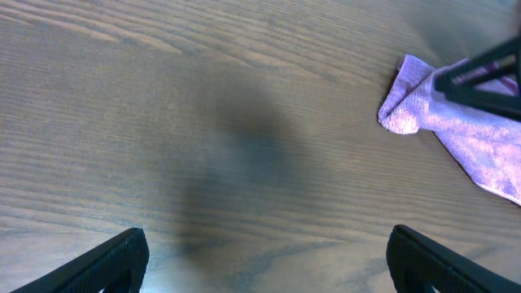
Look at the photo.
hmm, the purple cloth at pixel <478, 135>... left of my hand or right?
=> Right.
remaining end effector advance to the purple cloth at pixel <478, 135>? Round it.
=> 24 centimeters.
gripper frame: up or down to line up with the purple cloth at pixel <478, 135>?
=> Down.
